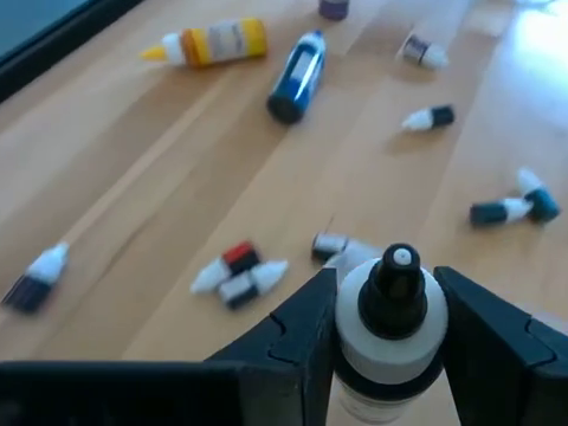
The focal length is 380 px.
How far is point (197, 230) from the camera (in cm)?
28.9
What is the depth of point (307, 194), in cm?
31.3
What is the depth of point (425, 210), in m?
0.313
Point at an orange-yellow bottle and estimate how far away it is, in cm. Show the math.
Location: (197, 47)
Edges: (141, 57), (265, 33)
Apparent size = sqrt((265 - 141)**2 + (57 - 33)**2) = 126 px
True size ~ 12.0 cm
Distance from the camera = focal length * true size / apparent size = 380 * 12.0 / 126 = 36.2 cm
